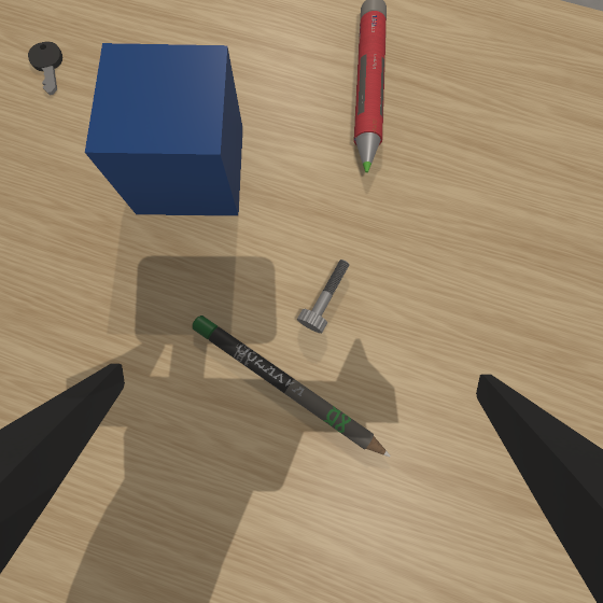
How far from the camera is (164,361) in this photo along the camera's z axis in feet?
0.670

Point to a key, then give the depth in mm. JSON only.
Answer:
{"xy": [46, 62], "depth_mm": 245}

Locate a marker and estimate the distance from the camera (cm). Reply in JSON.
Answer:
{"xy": [370, 80], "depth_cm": 23.0}

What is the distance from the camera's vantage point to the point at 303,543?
18.5 cm

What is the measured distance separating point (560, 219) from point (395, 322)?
11.3 centimetres

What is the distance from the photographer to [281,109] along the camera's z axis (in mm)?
243

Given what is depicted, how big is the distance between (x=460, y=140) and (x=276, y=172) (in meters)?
0.110

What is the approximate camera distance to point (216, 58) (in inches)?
7.19

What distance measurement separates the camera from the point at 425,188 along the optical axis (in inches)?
9.09

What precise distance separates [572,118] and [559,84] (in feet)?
0.082

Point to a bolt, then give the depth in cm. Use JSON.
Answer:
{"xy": [323, 302], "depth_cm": 20.3}

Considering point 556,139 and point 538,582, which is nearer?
point 538,582

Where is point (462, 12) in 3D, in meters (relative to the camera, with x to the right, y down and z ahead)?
(0.105, -0.188, 0.264)

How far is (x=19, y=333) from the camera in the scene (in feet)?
0.678

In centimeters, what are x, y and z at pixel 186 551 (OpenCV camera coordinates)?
(-5.2, 11.3, 18.3)

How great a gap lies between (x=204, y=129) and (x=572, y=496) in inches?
6.80

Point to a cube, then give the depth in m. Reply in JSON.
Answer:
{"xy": [168, 128], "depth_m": 0.173}

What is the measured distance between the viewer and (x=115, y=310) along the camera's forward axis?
0.210 meters

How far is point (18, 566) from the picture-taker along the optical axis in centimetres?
18.0

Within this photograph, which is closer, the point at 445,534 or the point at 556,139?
the point at 445,534

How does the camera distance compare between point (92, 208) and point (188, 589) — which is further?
point (92, 208)

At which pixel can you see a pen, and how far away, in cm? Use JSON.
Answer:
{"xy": [288, 386], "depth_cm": 19.4}
